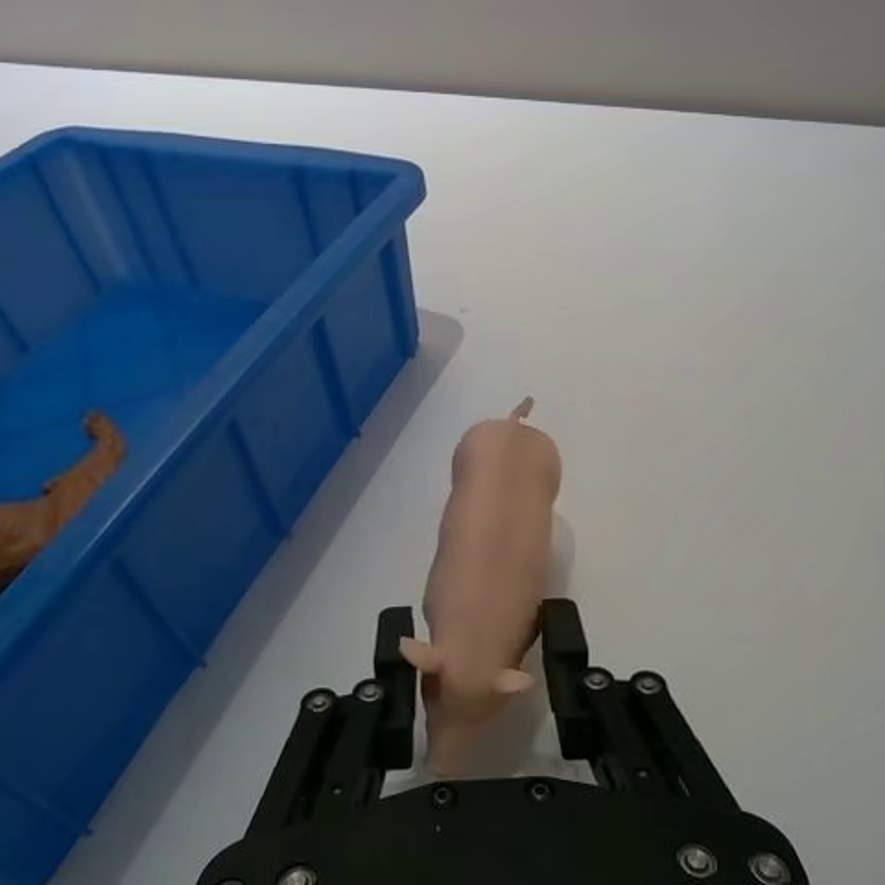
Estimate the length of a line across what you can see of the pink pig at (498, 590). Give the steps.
Actual size ~ 2.8 cm
Edges: (429, 578), (542, 598)
Size in the image = sqrt((542 - 429)**2 + (598 - 578)**2) = 115 px
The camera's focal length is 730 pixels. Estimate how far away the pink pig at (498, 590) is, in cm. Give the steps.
Depth = focal length * actual size / size in the image = 730 * 2.8 / 115 = 17.8 cm
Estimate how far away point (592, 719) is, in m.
0.15
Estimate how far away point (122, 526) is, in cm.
15.7
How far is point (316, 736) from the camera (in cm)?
14.0
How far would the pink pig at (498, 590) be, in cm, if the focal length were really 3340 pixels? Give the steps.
Depth = focal length * actual size / size in the image = 3340 * 2.8 / 115 = 81.3 cm
